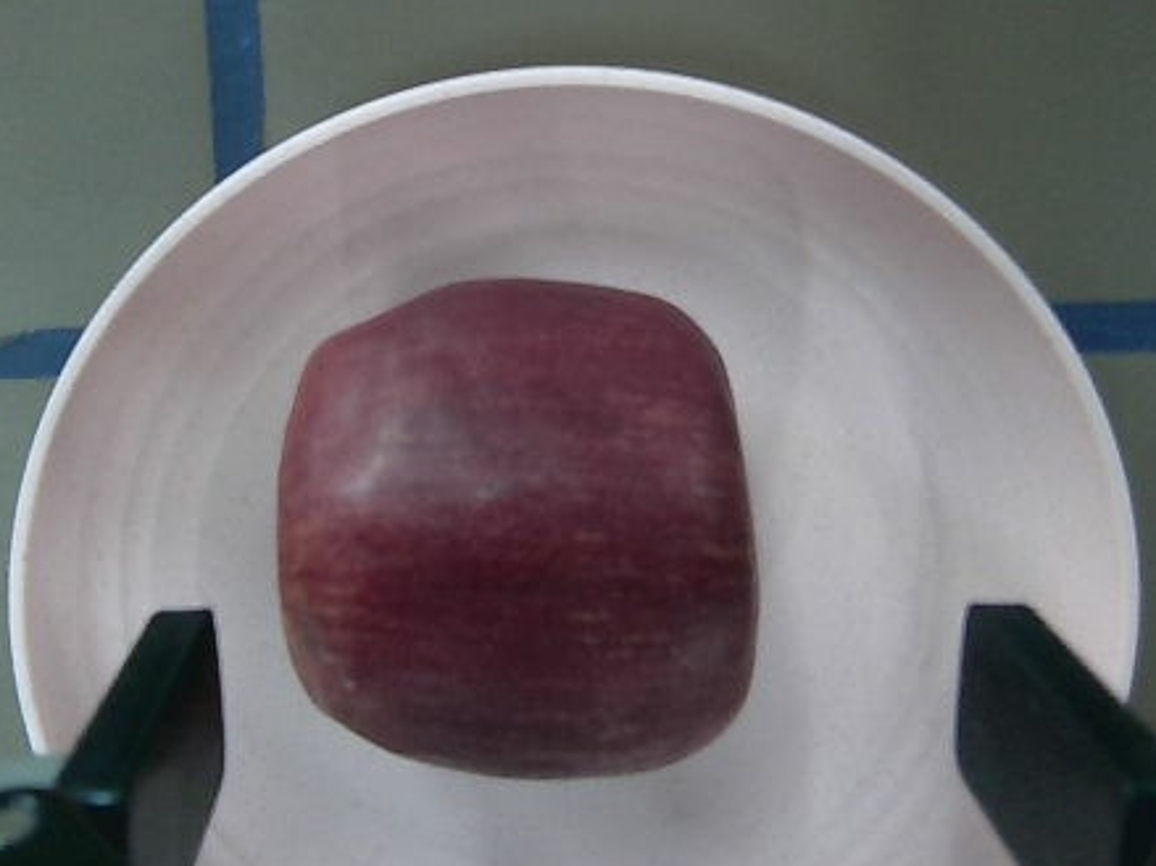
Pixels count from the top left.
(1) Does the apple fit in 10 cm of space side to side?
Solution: yes
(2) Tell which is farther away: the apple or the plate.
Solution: plate
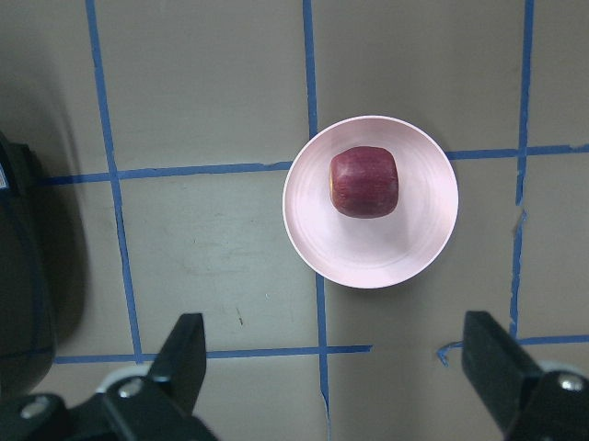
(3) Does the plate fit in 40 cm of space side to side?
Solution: yes
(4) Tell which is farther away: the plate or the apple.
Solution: plate
